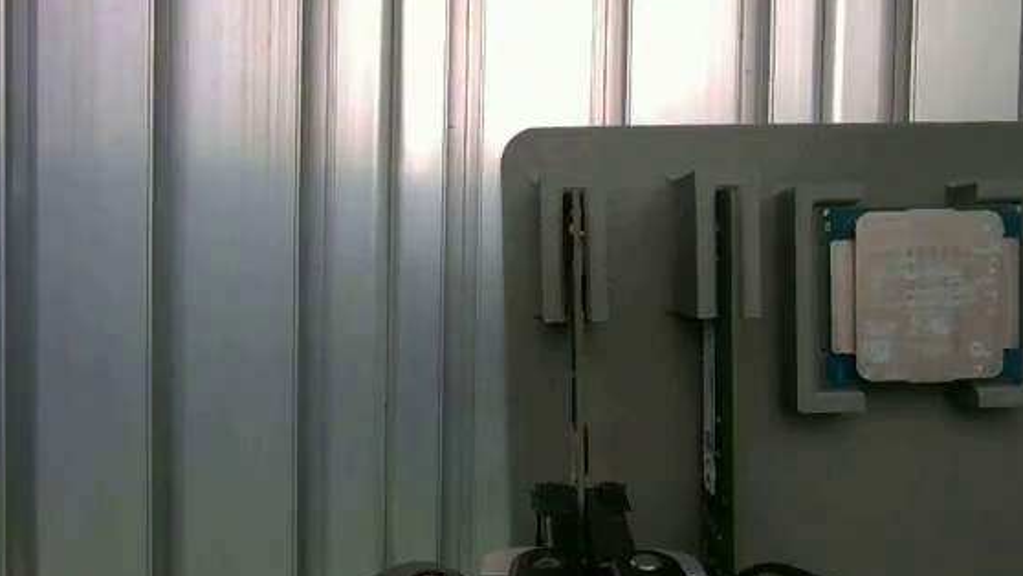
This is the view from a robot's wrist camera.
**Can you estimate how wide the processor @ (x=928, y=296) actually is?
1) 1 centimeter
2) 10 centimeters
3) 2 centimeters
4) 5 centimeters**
4)

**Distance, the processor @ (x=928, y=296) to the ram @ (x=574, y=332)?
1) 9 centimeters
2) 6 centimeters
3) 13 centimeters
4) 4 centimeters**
1)

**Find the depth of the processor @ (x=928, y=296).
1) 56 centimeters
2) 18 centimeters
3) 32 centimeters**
2)

